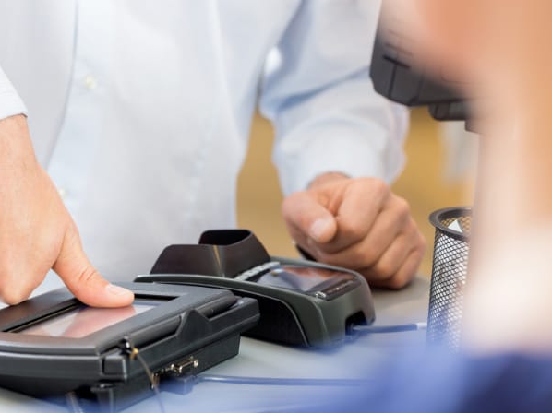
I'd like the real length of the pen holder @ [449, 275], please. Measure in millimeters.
about 103 mm
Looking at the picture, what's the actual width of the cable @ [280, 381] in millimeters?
about 5 mm
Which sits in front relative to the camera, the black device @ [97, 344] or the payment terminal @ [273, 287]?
the black device
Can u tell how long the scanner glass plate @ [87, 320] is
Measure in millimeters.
about 105 mm
